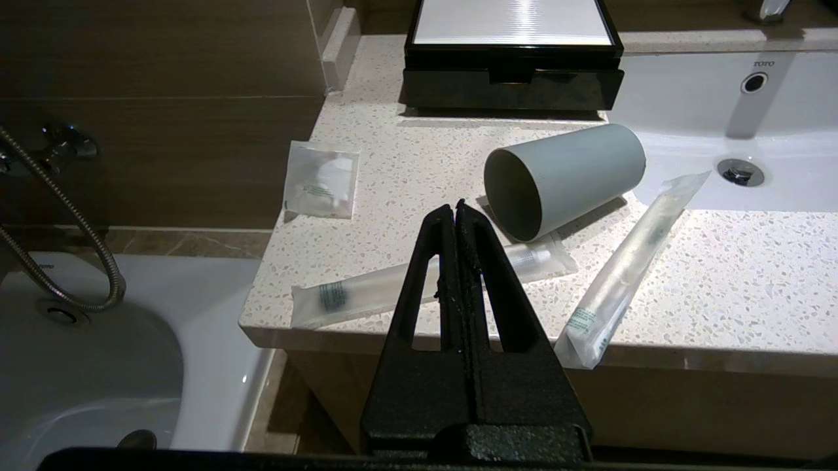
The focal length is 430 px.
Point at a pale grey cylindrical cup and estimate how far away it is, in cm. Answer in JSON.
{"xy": [554, 175], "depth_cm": 30.2}
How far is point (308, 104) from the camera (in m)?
0.517
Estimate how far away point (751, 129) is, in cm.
60.8
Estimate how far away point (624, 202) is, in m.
0.370
